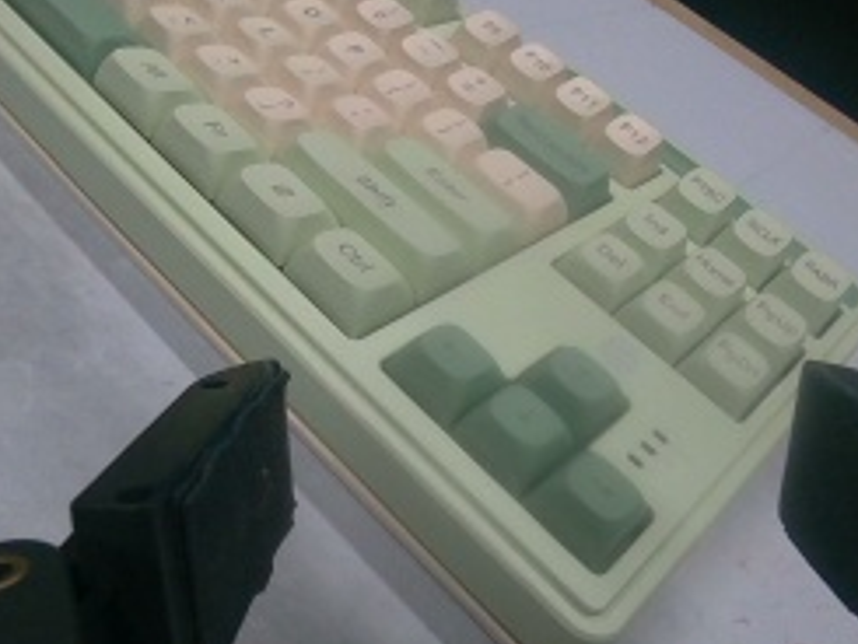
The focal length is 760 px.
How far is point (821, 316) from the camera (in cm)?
19.7
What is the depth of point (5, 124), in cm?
18.6
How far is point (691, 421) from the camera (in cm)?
16.6
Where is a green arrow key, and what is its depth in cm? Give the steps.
Location: (527, 432)
Edges: (487, 404), (548, 472)
Size in pixels = √((548 - 487)² + (472 - 404)²) = 91 px
Physical size ≈ 1.7 cm
Depth = focal length · physical size / size in pixels = 760 · 1.7 / 91 = 14.2 cm
